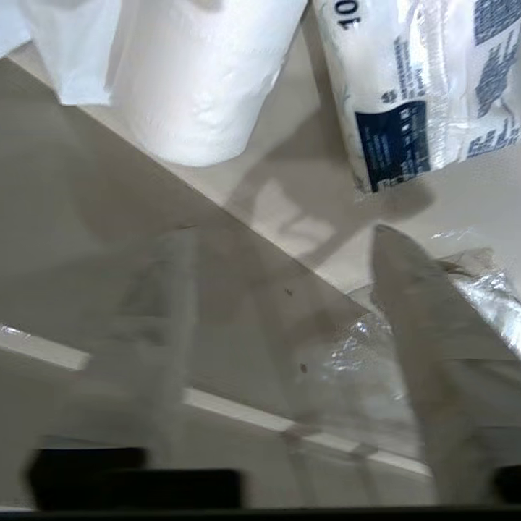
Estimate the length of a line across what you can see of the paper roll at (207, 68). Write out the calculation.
Real size ≈ 7.1 cm
Edges: (129, 39), (268, 92)
Size in pixels = √((268 − 129)² + (92 − 39)²) = 149 px
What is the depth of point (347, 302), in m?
0.446
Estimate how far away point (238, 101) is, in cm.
22.6
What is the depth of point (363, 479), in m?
0.337
